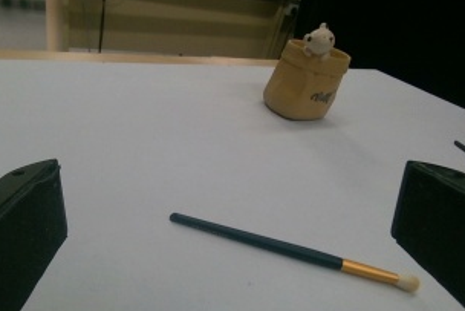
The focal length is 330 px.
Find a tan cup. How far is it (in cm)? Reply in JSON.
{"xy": [300, 88], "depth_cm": 37.1}
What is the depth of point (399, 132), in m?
0.429
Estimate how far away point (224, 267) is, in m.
0.191
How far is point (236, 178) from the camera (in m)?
0.269
